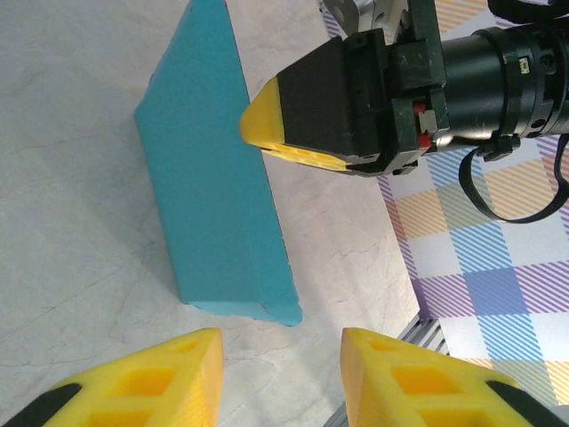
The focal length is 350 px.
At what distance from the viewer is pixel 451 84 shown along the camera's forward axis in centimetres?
16.0

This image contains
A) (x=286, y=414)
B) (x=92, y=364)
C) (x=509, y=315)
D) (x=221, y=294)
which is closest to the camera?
(x=221, y=294)

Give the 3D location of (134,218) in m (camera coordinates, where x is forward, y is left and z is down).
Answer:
(0.325, 0.135, 0.003)

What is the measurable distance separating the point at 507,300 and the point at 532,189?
0.686ft

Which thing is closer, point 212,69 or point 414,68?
point 414,68

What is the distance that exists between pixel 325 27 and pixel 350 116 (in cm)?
61.2

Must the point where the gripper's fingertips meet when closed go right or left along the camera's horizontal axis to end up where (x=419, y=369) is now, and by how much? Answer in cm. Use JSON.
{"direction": "right", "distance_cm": 2.8}

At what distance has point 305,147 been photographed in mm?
171

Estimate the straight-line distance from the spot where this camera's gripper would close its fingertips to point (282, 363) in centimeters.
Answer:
34.4

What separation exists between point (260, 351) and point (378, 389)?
35.1cm

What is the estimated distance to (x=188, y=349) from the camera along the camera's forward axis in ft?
0.255

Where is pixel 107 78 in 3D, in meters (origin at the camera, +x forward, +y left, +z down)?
(0.338, 0.168, -0.133)

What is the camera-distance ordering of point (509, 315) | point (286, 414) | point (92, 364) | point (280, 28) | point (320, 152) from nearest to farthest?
1. point (320, 152)
2. point (92, 364)
3. point (286, 414)
4. point (280, 28)
5. point (509, 315)

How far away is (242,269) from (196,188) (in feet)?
0.241

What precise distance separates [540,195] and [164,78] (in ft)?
2.017

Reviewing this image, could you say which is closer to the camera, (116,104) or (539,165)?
(116,104)

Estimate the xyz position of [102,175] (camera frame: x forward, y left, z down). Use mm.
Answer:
(313, 159, -35)

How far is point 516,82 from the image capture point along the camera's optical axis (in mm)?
156

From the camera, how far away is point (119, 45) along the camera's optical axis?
14.02 inches

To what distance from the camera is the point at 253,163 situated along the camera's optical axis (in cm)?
20.6

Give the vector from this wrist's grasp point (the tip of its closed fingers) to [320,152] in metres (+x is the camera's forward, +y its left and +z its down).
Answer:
(0.077, -0.019, -0.065)

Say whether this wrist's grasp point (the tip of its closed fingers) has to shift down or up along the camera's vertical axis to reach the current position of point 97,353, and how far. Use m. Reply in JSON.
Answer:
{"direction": "down", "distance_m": 0.076}

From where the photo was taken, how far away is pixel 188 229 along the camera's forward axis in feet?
0.919

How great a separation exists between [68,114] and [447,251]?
0.669 metres

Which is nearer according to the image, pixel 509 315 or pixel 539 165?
pixel 539 165

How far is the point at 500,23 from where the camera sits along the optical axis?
57.2 cm

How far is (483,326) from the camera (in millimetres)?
676
